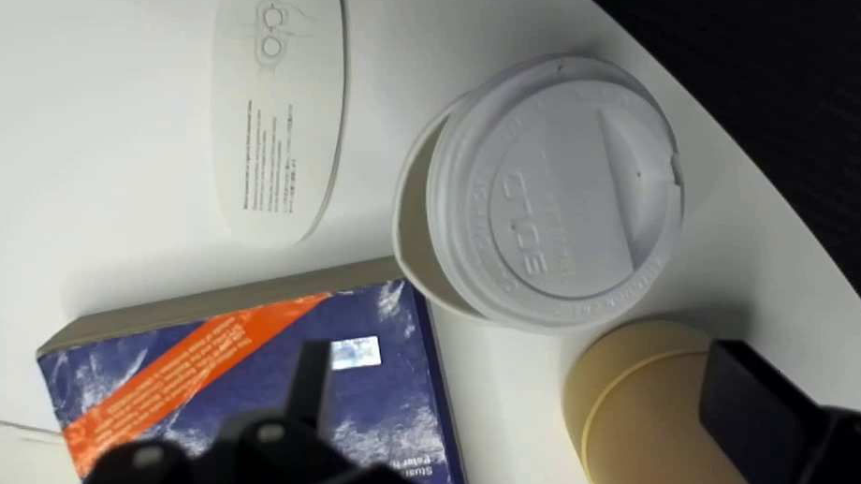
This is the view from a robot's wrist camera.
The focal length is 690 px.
depth of the white lid at pixel (559, 197) (m): 0.214
3D dist the paper cup at pixel (416, 215) to the white lid at pixel (559, 197) (m): 0.048
the white lid at pixel (559, 197) width estimate (m): 0.084
the paper cup at pixel (416, 215) distance from viewpoint (m): 0.234
